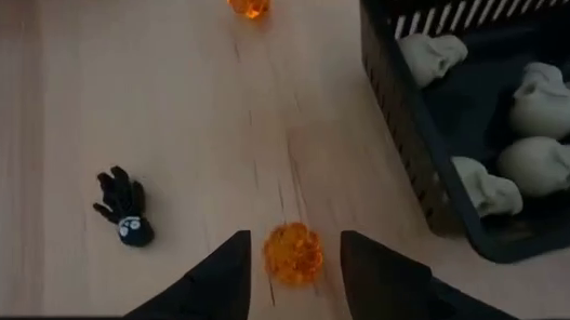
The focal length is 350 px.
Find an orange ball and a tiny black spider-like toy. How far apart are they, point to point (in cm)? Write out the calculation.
Orange ball: at (293, 252), depth ≈ 13.2 cm
Tiny black spider-like toy: at (122, 190), depth ≈ 14.3 cm
Offset across the image ≈ 7.3 cm
Depth offset = 14.3 − 13.2 = 1.1 cm
Total distance = √(offset across the image² + depth offset²) = √(7.3² + 1.1²) = 7.4 cm
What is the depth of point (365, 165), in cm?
15.0
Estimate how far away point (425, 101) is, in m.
0.156
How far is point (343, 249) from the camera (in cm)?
10.3
